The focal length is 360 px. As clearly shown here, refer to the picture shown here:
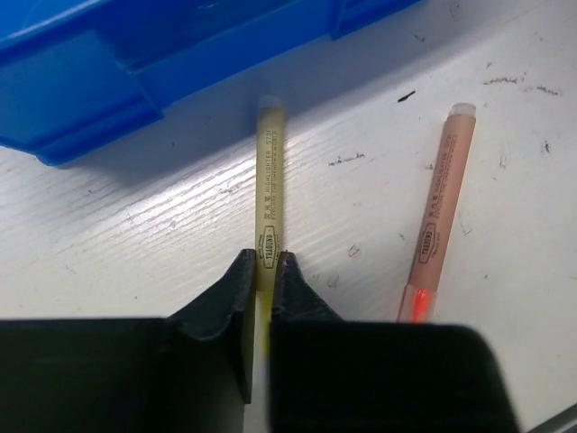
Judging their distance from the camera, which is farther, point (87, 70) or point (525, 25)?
point (525, 25)

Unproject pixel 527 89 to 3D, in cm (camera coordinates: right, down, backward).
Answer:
(11.2, -5.9, -16.0)

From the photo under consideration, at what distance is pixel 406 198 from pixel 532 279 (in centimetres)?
6.8

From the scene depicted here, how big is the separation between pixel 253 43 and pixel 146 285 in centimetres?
10.7

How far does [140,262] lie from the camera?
151 mm

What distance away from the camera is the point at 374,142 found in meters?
0.156

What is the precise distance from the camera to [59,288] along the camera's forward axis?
0.149 m

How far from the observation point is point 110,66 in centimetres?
10.1

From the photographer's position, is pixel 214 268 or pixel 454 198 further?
pixel 454 198

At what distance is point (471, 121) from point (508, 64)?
0.131 feet

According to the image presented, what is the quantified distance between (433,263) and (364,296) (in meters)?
0.032

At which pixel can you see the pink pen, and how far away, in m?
[440,203], 0.148 m

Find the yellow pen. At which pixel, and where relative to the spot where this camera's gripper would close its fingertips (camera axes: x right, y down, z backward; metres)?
(269, 171), offset (0.000, -0.037, 0.000)

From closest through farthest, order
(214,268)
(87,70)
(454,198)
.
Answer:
(87,70)
(214,268)
(454,198)

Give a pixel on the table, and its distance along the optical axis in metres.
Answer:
[108, 234], 0.151 metres

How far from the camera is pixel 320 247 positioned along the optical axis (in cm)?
15.4

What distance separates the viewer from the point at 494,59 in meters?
0.159

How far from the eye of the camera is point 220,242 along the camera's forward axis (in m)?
0.152

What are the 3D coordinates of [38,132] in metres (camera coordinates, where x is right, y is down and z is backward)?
(-0.085, -0.031, -0.122)

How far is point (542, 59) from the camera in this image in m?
0.160
